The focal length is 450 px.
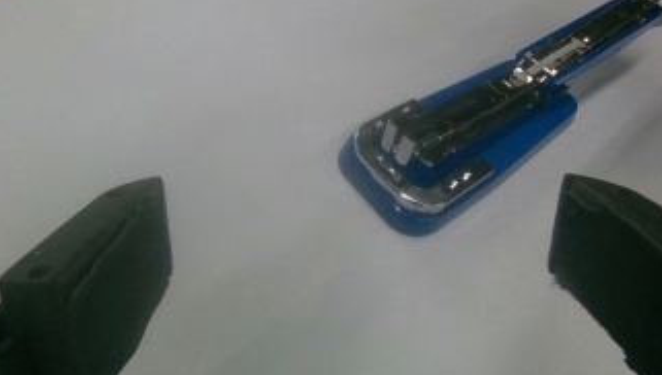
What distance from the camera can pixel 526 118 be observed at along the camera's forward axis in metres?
0.226

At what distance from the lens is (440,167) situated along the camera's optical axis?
0.194 metres

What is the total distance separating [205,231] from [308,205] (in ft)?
0.149

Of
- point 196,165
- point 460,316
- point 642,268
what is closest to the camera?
point 642,268

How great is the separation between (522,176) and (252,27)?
0.174m

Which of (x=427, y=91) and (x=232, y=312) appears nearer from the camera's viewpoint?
(x=232, y=312)

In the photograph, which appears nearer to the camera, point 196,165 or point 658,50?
point 196,165

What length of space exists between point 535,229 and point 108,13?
261 millimetres

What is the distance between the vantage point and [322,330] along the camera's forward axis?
168 millimetres

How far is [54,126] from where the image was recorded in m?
0.206

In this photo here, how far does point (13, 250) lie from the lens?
0.556 feet

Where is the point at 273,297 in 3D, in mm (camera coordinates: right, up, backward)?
(-22, -42, -173)

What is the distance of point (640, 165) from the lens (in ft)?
0.777

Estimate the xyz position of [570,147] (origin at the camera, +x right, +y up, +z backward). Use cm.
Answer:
(12.6, 2.1, -23.9)

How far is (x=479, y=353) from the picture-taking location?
170mm

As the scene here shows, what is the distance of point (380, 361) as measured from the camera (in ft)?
0.539

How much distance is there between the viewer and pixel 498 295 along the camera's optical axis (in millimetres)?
185

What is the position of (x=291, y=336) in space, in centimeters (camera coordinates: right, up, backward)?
(-1.4, -5.4, -16.5)

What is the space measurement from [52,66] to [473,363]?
0.243m

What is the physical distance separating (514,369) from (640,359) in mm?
108

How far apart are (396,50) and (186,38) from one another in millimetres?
124

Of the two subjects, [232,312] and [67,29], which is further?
[67,29]

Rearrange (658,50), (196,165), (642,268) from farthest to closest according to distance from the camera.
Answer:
(658,50)
(196,165)
(642,268)
